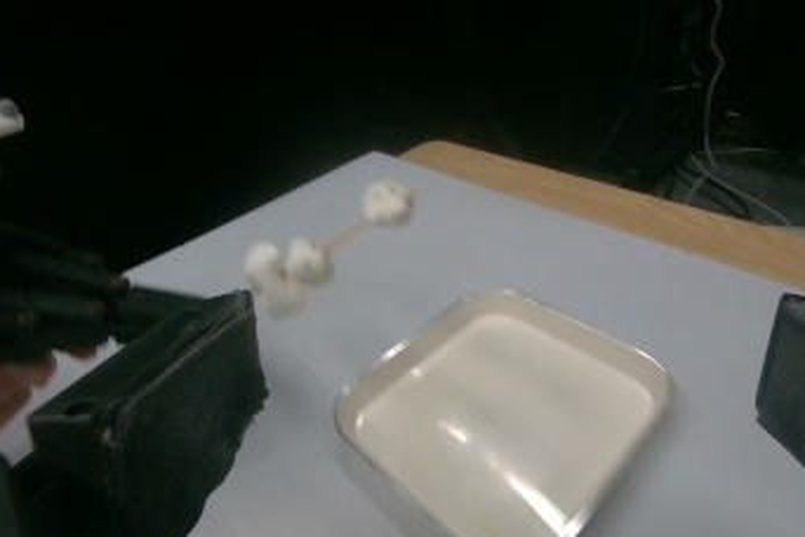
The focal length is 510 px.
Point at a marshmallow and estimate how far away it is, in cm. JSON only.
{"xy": [309, 264], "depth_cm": 21.5}
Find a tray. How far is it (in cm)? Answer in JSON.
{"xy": [500, 413], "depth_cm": 29.4}
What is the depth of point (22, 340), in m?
0.200
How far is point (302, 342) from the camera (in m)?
0.371
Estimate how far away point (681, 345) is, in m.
0.318
